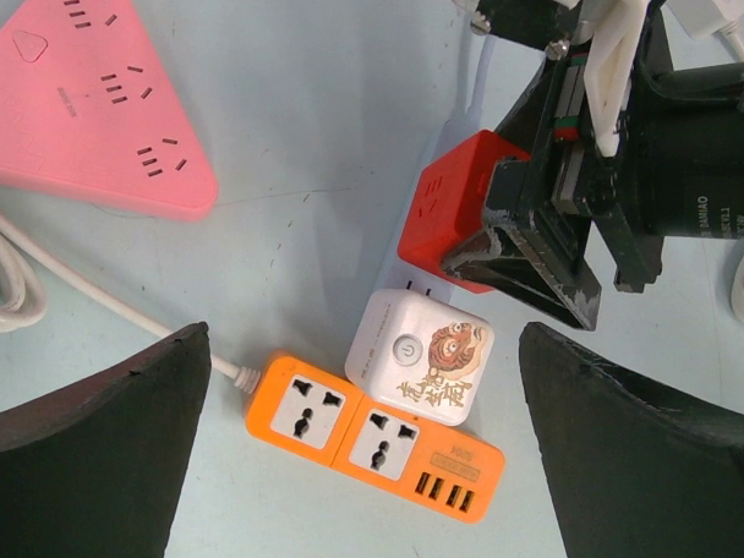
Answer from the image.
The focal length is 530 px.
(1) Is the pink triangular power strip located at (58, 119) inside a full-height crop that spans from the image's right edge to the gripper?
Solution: No.
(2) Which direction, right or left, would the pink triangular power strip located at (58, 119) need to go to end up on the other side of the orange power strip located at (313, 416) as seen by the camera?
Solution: Right.
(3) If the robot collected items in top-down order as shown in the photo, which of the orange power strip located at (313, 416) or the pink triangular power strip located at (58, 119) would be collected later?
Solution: The orange power strip.
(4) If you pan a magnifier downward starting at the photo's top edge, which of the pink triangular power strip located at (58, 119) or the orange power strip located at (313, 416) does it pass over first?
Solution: The pink triangular power strip.
